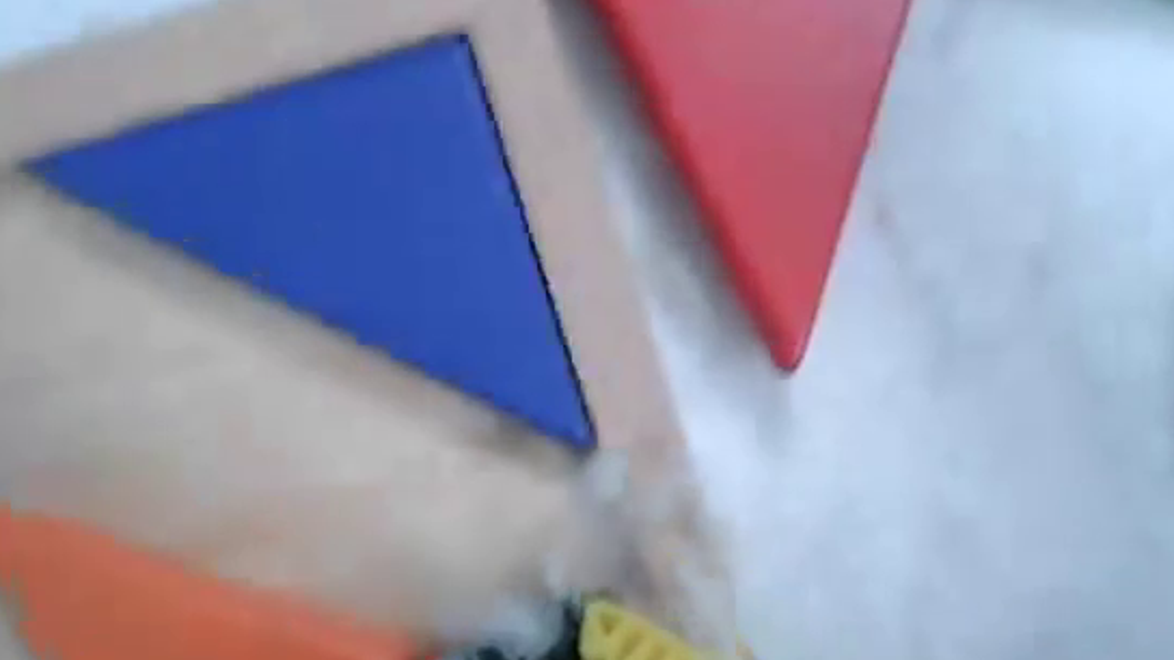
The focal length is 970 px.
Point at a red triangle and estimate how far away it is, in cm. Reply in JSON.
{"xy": [754, 85], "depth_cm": 11.0}
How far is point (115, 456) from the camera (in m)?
0.114
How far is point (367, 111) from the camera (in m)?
0.108
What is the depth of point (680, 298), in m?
0.120
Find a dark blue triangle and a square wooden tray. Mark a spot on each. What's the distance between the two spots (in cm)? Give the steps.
Dark blue triangle: pixel (350, 210), depth: about 10.9 cm
Square wooden tray: pixel (588, 253), depth: about 11.3 cm
Gap across the image: about 2.6 cm
Depth gap = 11.3 - 10.9 = 0.4 cm
Distance = sqrt(gap across the image^2 + depth gap^2) = sqrt(2.6^2 + 0.4^2) = 2.6 cm
